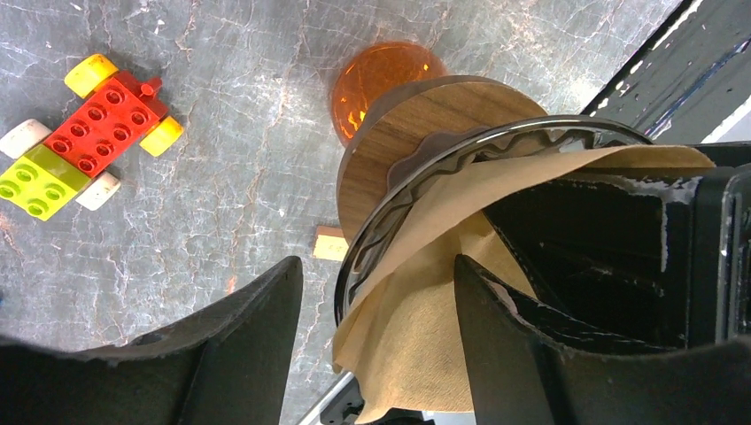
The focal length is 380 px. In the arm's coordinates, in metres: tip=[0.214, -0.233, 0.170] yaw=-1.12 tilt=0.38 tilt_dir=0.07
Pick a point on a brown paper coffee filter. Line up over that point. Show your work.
Brown paper coffee filter: pixel (426, 320)
Going straight down, the gripper lands at: (348, 138)
Gap right in the picture ≈ 0.014 m
Gap up in the picture ≈ -0.011 m
Picture right, in the arm's axes = (cos(yaw), sin(yaw)) = (cos(-1.12), sin(-1.12)) = (0.436, -0.900)
Picture up, in the arm's axes = (-sin(yaw), cos(yaw)) = (0.900, 0.436)
Move = gap right · picture right + gap up · picture up = 0.014 · (0.436, -0.900) + (-0.011) · (0.900, 0.436) = (-0.004, -0.017) m
New position = tip + move = (0.214, -0.233) + (-0.004, -0.017) = (0.210, -0.250) m
Length of the move = √((-0.004)² + (-0.017)²) = 0.017 m
Lined up before the move (within 0.02 m)? 0.017 < 0.02, so yes
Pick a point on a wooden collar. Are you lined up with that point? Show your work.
Wooden collar: pixel (416, 124)
Going straight down, the gripper lands at: (348, 138)
Gap right in the picture ≈ 0.019 m
Gap up in the picture ≈ 0.048 m
Picture right, in the arm's axes = (cos(yaw), sin(yaw)) = (cos(-1.12), sin(-1.12)) = (0.436, -0.900)
Picture up, in the arm's axes = (-sin(yaw), cos(yaw)) = (0.900, 0.436)
Move = gap right · picture right + gap up · picture up = 0.019 · (0.436, -0.900) + 0.048 · (0.900, 0.436) = (0.051, 0.004) m
New position = tip + move = (0.214, -0.233) + (0.051, 0.004) = (0.265, -0.229) m
Length of the move = √(0.051² + 0.004²) = 0.051 m
Lined up (within 0.02 m)? 0.051 ≥ 0.02, so no
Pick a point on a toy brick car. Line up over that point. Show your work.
Toy brick car: pixel (83, 133)
Going straight down, the gripper lands at: (348, 138)
Gap right in the picture ≈ -0.160 m
Gap up in the picture ≈ 0.018 m
Picture right, in the arm's axes = (cos(yaw), sin(yaw)) = (cos(-1.12), sin(-1.12)) = (0.436, -0.900)
Picture up, in the arm's axes = (-sin(yaw), cos(yaw)) = (0.900, 0.436)
Move = gap right · picture right + gap up · picture up = -0.160 · (0.436, -0.900) + 0.018 · (0.900, 0.436) = (-0.054, 0.152) m
New position = tip + move = (0.214, -0.233) + (-0.054, 0.152) = (0.160, -0.081) m
Length of the move = √((-0.054)² + 0.152²) = 0.161 m
Lined up before the move (within 0.02 m)? 0.161 ≥ 0.02, so no
